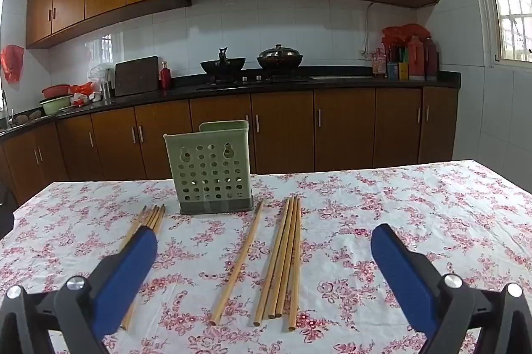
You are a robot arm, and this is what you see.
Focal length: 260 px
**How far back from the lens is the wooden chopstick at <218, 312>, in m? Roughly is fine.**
0.23 m

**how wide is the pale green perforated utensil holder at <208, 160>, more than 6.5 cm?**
Yes

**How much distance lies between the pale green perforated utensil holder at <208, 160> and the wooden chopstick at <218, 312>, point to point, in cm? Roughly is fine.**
23 cm

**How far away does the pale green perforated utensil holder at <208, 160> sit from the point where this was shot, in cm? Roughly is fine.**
39 cm

